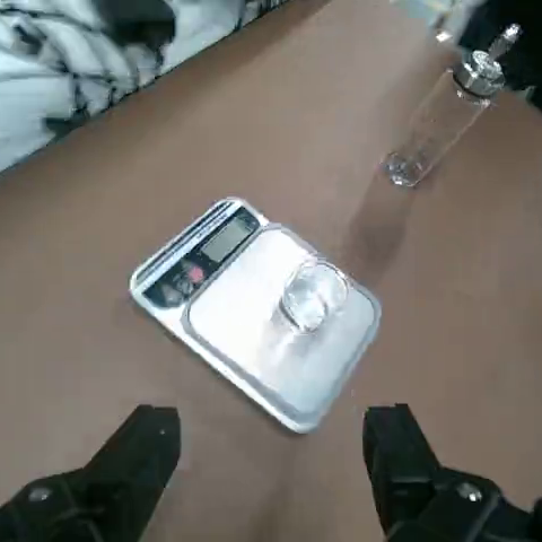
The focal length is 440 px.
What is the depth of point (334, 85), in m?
0.618
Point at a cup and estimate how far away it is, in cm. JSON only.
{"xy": [309, 296], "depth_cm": 41.4}
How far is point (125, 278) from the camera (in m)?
0.388
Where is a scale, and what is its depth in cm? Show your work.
Location: (256, 328)
Edges: (176, 237), (348, 376)
Apparent span = √((348 − 176)² + (376 − 237)²) = 221 px
Physical span ≈ 20.3 cm
Distance from the camera = focal length × physical span ÷ apparent span = 440 × 20.3 ÷ 221 = 40.4 cm
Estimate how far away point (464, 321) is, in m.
0.499
